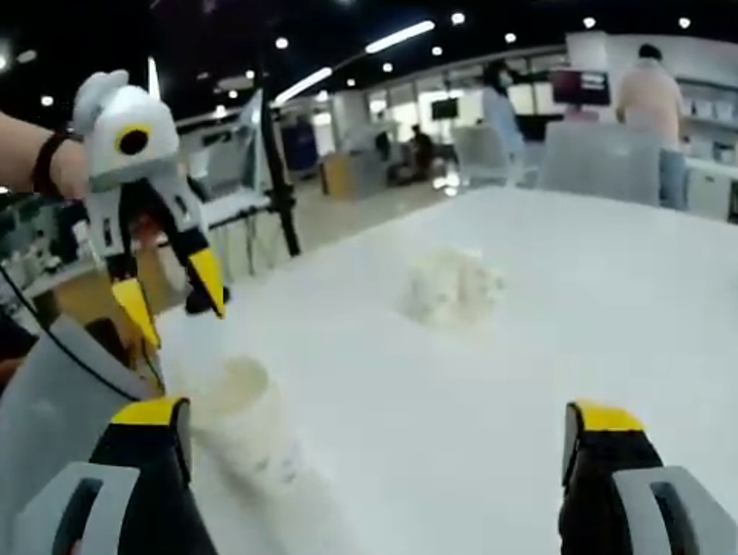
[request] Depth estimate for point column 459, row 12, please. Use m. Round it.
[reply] 3.08
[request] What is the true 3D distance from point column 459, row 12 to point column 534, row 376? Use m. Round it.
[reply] 4.62
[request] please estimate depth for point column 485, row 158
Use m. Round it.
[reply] 1.99
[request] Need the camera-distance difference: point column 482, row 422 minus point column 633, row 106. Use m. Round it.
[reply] -1.14
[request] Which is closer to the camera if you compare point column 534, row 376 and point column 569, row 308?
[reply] point column 534, row 376
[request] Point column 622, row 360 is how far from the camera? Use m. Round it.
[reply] 0.27
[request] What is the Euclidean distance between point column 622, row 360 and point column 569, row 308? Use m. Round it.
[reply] 0.12
